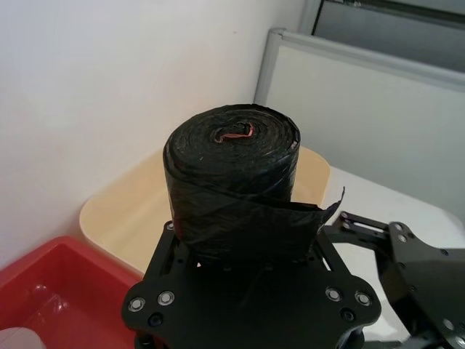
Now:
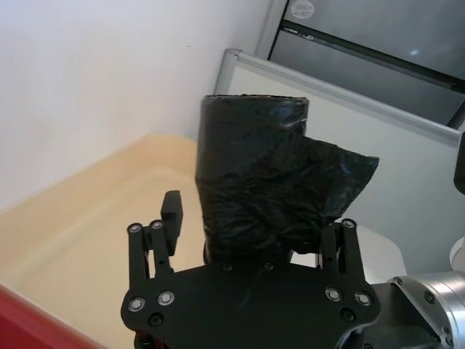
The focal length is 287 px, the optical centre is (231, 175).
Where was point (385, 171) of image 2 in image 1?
[443, 141]
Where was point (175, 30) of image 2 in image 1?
[221, 18]
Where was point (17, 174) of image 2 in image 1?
[100, 162]
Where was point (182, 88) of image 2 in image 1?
[229, 72]
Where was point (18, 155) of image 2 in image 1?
[100, 147]
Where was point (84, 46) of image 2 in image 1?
[145, 46]
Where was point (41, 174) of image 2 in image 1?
[117, 161]
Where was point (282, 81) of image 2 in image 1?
[328, 55]
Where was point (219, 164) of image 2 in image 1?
moved
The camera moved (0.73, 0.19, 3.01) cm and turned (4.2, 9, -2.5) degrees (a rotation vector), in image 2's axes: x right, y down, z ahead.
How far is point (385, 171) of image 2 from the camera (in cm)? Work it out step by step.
Match in image 1: (443, 141)
Lens distortion: small
Without the rotation = (443, 141) rotated by (-4.2, -9, 2.5) degrees = (380, 172)
Shift in x = 380 - 385 = -5 px, too small to triangulate
Depth by eye ~ 63.4 cm
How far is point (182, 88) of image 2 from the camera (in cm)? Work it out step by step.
Match in image 1: (229, 72)
Lens distortion: small
Without the rotation = (229, 72) rotated by (-4.2, -9, 2.5) degrees = (188, 93)
Shift in x = 188 - 182 = 6 px, too small to triangulate
Depth by eye ~ 54.7 cm
